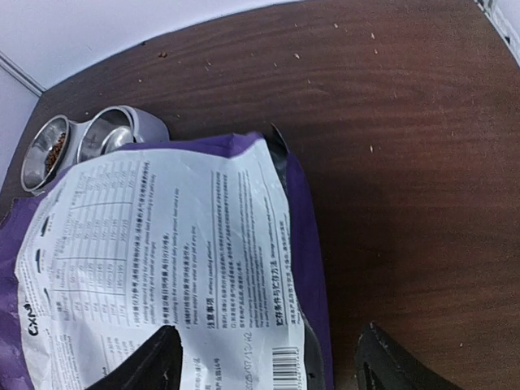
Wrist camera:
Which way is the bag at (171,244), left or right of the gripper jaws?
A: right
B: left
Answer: B
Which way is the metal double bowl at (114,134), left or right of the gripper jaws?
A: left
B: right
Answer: A
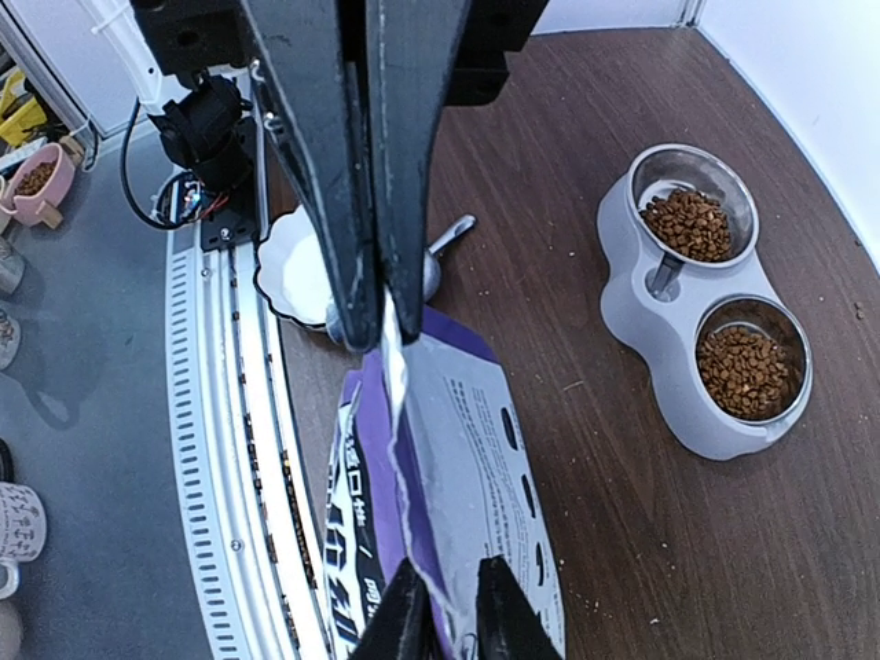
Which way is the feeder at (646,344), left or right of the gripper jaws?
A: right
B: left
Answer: A
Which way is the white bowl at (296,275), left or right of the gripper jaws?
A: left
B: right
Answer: A
